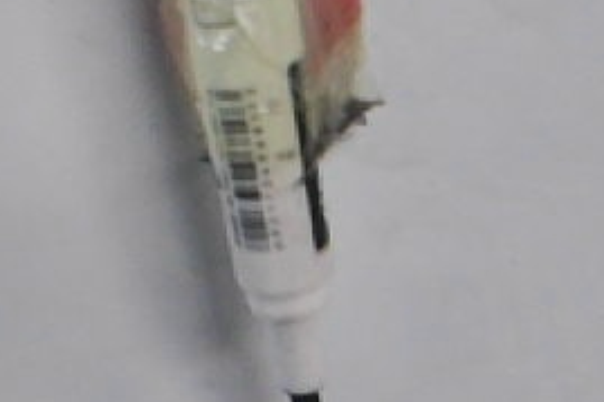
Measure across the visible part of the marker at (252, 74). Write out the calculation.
True span ≈ 1.6 cm
Opposite edges: (189, 84), (305, 67)
Span in the image = √((305 − 189)² + (84 − 67)²) = 117 px
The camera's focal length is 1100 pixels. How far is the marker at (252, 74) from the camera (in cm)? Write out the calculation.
Distance from the camera = focal length × true span / span in the image = 1100 × 1.6 / 117 = 15.0 cm
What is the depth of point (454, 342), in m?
0.192
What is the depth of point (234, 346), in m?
0.186
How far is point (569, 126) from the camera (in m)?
0.183
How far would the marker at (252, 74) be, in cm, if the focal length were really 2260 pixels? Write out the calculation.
Distance from the camera = focal length × true span / span in the image = 2260 × 1.6 / 117 = 30.9 cm
